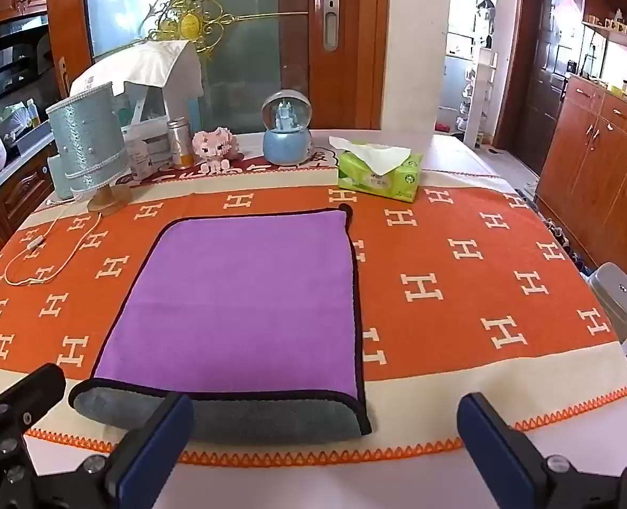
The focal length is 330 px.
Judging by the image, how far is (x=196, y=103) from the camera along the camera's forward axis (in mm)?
780

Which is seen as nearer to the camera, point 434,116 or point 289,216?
point 289,216

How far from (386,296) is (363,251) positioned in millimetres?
84

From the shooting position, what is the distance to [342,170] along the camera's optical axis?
53.5 cm

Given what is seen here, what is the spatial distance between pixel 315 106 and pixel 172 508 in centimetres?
88.4

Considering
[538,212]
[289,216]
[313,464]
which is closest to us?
[313,464]

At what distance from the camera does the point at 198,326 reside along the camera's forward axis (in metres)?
0.334

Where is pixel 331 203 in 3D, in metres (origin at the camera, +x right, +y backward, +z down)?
(0.029, -0.527, -0.085)

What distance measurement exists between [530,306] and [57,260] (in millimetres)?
752

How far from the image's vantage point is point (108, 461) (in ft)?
0.200

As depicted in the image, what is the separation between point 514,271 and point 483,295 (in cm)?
8.5

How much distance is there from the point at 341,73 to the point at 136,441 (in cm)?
86.8

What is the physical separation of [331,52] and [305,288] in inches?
25.99

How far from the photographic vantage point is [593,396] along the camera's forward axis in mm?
240

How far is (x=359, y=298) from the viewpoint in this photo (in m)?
0.368

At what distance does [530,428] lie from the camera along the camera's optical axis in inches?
9.01

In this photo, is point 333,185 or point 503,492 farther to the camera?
point 333,185

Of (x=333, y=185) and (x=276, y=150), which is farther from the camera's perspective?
(x=276, y=150)

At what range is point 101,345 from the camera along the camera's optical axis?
318 mm

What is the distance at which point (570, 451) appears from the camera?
20.0 centimetres

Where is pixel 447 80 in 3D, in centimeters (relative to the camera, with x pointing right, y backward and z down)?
(129.7, -272.8, -180.4)

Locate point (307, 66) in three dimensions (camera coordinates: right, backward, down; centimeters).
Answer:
(-1.9, -75.3, -50.0)

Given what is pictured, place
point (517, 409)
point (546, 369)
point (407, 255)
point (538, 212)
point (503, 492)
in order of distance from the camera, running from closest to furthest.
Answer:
point (503, 492)
point (517, 409)
point (546, 369)
point (407, 255)
point (538, 212)
